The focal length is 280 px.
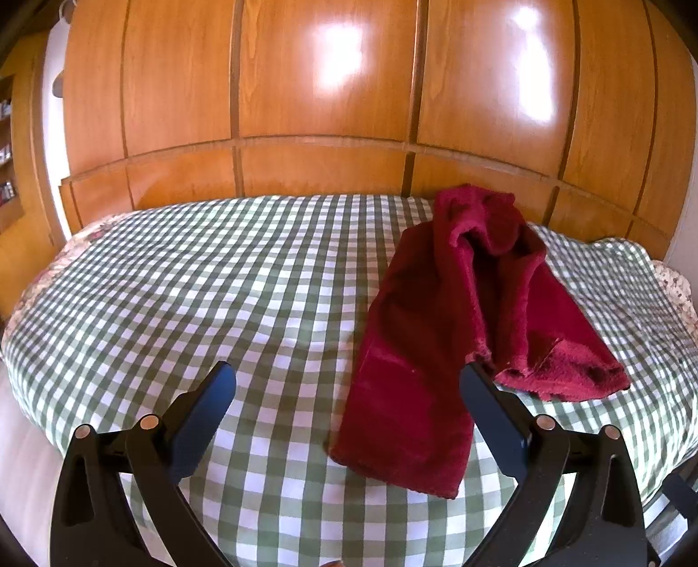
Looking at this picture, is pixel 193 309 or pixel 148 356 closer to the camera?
pixel 148 356

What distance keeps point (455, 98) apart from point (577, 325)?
1.547 feet

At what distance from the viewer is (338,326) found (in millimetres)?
288

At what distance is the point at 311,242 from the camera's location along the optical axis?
1.387 feet

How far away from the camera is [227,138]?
522 millimetres

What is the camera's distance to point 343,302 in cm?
32.0

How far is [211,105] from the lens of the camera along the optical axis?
47.3cm

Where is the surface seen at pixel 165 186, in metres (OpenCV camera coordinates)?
(-0.485, -0.258, 0.587)

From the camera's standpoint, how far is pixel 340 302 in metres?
0.320

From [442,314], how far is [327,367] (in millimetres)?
127

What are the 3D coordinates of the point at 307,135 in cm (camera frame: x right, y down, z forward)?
(-8.7, -31.2, 52.2)

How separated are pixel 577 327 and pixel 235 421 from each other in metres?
0.396

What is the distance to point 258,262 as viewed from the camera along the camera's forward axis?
0.377 meters

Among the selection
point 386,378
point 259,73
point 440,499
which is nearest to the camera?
point 440,499

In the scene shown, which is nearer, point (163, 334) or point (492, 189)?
point (163, 334)

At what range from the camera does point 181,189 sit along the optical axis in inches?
23.34

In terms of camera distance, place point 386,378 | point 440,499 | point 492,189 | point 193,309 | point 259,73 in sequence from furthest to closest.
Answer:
1. point 492,189
2. point 259,73
3. point 193,309
4. point 386,378
5. point 440,499

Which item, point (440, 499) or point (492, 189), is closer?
point (440, 499)

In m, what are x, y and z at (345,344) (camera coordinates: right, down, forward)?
(-0.003, 0.059, 0.266)

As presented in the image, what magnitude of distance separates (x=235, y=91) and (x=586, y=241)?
99.3cm

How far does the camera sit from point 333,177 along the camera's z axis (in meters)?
0.576

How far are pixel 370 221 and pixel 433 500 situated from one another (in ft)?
1.408

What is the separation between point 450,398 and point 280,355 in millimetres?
155
